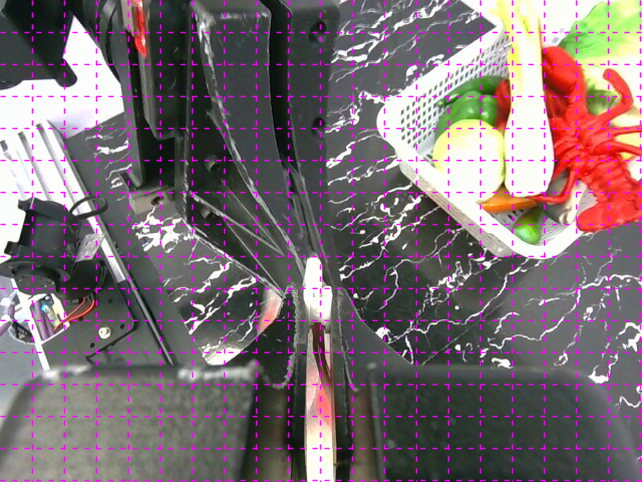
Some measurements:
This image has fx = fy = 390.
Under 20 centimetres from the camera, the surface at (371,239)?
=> no
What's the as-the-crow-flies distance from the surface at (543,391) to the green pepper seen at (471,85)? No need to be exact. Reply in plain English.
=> Going straight from the surface at (543,391) to the green pepper seen at (471,85) covers 58 centimetres.
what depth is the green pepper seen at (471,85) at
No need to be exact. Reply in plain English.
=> Relative to the camera, the green pepper seen at (471,85) sits at a depth of 53 centimetres.
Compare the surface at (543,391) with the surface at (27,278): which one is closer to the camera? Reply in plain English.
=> In this photo, of the surface at (543,391) and the surface at (27,278), the one closer to the camera is the surface at (543,391).
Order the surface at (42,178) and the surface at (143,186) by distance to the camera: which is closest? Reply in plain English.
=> Between the surface at (42,178) and the surface at (143,186), the one more in the foreground is the surface at (143,186).
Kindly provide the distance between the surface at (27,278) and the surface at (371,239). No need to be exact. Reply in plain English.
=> As the crow flies, the surface at (27,278) to the surface at (371,239) is 39 centimetres.
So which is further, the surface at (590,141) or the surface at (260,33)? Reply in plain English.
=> Comparing the surface at (590,141) with the surface at (260,33), the object at greater depth is the surface at (590,141).
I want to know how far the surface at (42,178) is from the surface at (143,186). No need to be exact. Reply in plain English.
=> Taking depth into account, the surface at (42,178) and the surface at (143,186) are 56 centimetres apart.
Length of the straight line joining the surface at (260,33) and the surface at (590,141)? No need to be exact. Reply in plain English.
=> The estimated distance from the surface at (590,141) to the surface at (260,33) is 41 centimetres.
